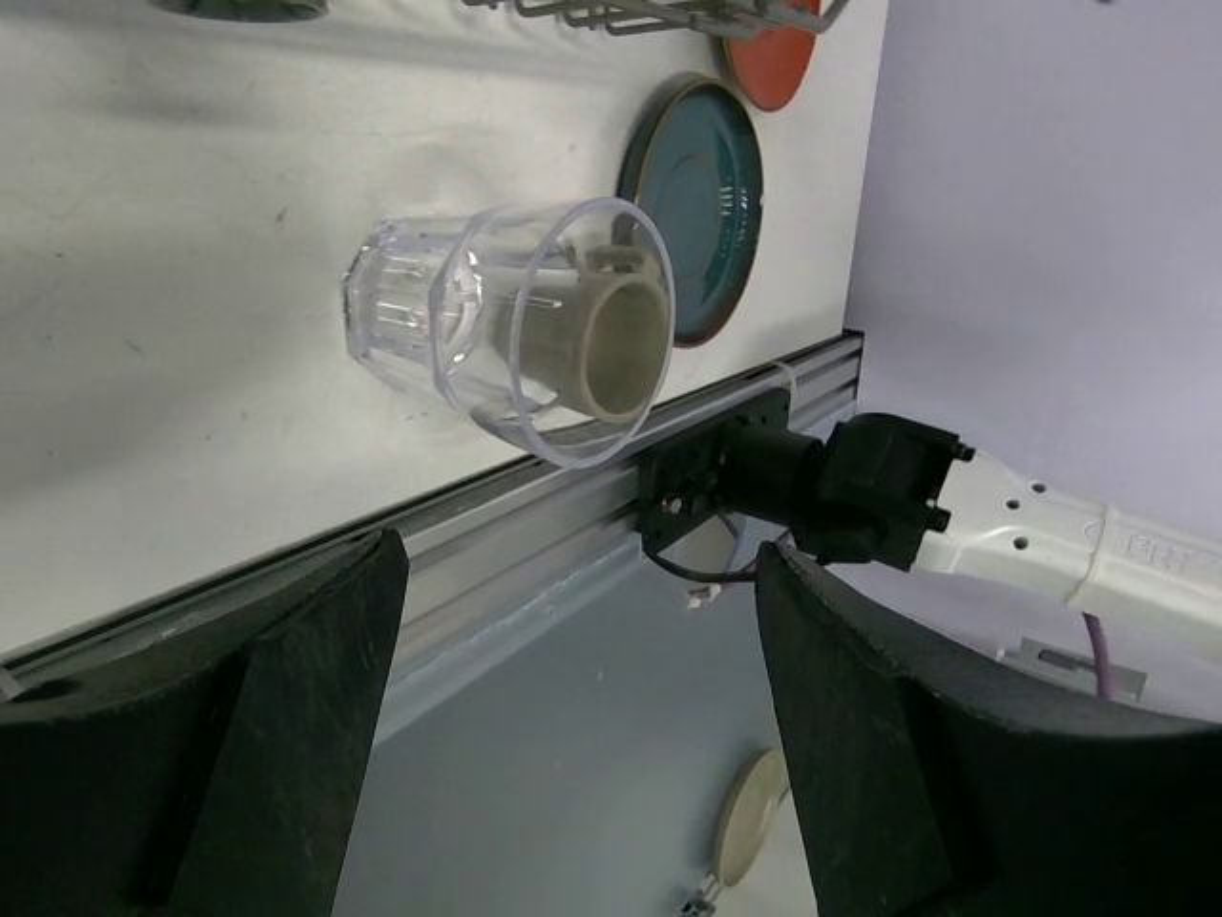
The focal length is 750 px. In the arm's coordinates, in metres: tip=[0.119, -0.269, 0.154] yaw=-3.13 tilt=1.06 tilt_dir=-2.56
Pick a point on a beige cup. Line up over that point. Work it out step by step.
Beige cup: at (596, 323)
Where the gripper would land: (195, 419)
Error right in the image ≈ 0.134 m
Error up in the image ≈ 0.012 m
Image right, in the arm's axes = (cos(yaw), sin(yaw)) = (cos(-3.13), sin(-3.13)) = (-1.000, -0.012)
Image up, in the arm's axes = (-sin(yaw), cos(yaw)) = (0.012, -1.000)
Move = error right × image right + error up × image up = 0.134 × (-1.000, -0.012) + 0.012 × (0.012, -1.000) = (-0.134, -0.014) m
Target = tip + move = (0.119, -0.269) + (-0.134, -0.014) = (-0.015, -0.283) m
Length of the move = √((-0.134)² + (-0.014)²) = 0.135 m
Lined up to begin with (within 0.02 m)? 0.135 ≥ 0.02, so no
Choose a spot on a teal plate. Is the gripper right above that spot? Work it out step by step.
Teal plate: at (694, 167)
Where the gripper would land: (195, 419)
Error right in the image ≈ 0.280 m
Error up in the image ≈ 0.070 m
Image right, in the arm's axes = (cos(yaw), sin(yaw)) = (cos(-3.13), sin(-3.13)) = (-1.000, -0.012)
Image up, in the arm's axes = (-sin(yaw), cos(yaw)) = (0.012, -1.000)
Move = error right × image right + error up × image up = 0.280 × (-1.000, -0.012) + 0.070 × (0.012, -1.000) = (-0.279, -0.073) m
Target = tip + move = (0.119, -0.269) + (-0.279, -0.073) = (-0.160, -0.342) m
Length of the move = √((-0.279)² + (-0.073)²) = 0.288 m
Lined up (within 0.02 m)? 0.288 ≥ 0.02, so no
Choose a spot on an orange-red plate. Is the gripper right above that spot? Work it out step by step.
Orange-red plate: at (770, 65)
Where the gripper would land: (195, 419)
Error right in the image ≈ 0.352 m
Error up in the image ≈ 0.125 m
Image right, in the arm's axes = (cos(yaw), sin(yaw)) = (cos(-3.13), sin(-3.13)) = (-1.000, -0.012)
Image up, in the arm's axes = (-sin(yaw), cos(yaw)) = (0.012, -1.000)
Move = error right × image right + error up × image up = 0.352 × (-1.000, -0.012) + 0.125 × (0.012, -1.000) = (-0.350, -0.129) m
Target = tip + move = (0.119, -0.269) + (-0.350, -0.129) = (-0.231, -0.398) m
Length of the move = √((-0.350)² + (-0.129)²) = 0.373 m
Lined up (within 0.02 m)? 0.373 ≥ 0.02, so no
